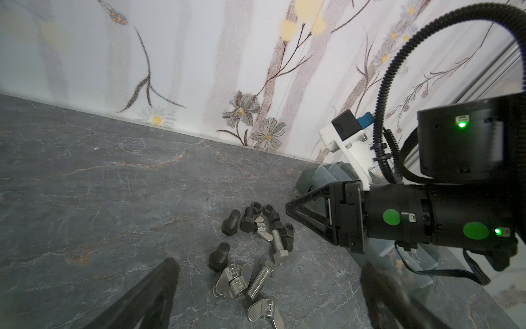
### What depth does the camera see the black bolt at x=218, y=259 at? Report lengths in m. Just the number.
0.242

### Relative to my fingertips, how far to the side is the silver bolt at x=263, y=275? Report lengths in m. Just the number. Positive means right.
-0.005

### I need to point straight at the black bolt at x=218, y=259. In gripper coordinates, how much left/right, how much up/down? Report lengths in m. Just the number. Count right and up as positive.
-0.065, -0.128

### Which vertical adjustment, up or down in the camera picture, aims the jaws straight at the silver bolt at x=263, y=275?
down

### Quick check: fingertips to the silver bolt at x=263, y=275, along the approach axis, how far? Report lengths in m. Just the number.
0.100

